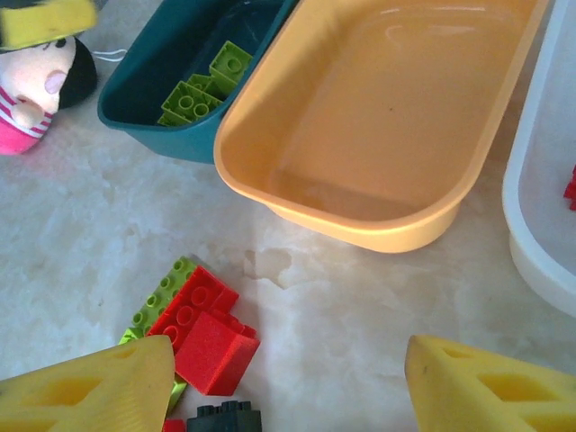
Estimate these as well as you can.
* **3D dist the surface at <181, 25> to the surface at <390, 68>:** 0.234 metres
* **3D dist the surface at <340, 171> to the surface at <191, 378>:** 0.171 metres
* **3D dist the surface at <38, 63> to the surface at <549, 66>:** 0.488 metres
